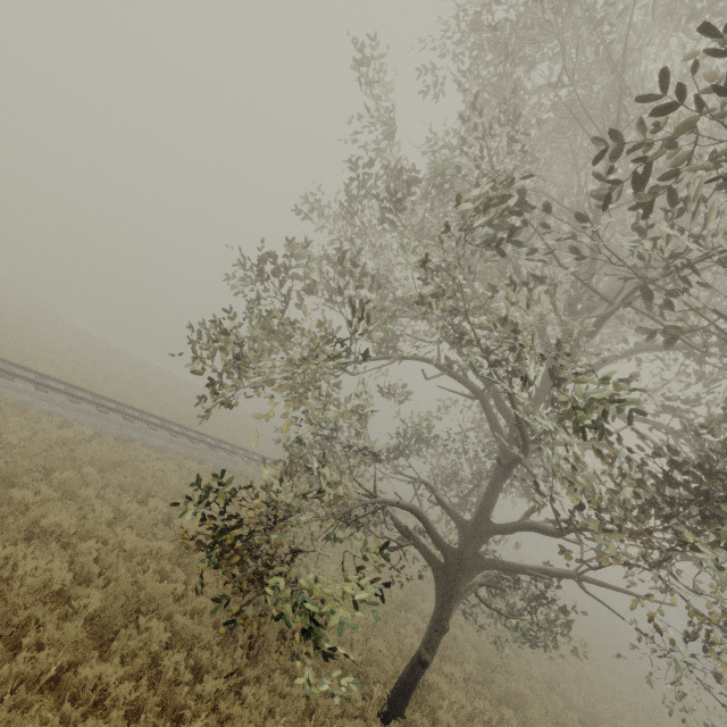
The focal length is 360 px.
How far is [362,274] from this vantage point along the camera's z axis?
7449 millimetres

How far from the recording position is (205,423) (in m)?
26.5

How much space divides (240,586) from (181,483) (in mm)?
8978

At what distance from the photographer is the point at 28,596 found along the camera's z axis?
5.57m

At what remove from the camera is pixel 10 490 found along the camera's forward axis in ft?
25.3

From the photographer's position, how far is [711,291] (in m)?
8.45

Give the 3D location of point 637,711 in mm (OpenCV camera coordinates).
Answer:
(12057, 15303, 15977)

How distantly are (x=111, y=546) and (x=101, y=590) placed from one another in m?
1.68

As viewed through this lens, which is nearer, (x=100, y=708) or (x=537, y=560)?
(x=100, y=708)

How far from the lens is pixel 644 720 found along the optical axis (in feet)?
50.8

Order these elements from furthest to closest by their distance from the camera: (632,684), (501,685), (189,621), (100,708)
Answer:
(632,684) > (501,685) > (189,621) > (100,708)

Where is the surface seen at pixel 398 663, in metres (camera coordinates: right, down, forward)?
(0.92, 7.98, 9.66)

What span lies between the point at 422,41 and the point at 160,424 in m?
17.5

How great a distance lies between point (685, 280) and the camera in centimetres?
442

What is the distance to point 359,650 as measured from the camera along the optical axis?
882cm

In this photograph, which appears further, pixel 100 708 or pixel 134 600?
pixel 134 600

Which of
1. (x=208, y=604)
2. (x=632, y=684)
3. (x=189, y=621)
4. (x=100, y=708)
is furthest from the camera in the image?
(x=632, y=684)

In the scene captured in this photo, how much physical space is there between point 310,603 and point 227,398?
359 cm

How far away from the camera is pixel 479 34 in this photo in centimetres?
707

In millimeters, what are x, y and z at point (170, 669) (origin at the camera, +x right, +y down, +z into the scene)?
(-3085, 4905, 5824)

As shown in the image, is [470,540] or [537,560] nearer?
[470,540]

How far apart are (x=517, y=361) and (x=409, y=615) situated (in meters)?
11.0

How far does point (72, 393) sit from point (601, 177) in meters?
18.3
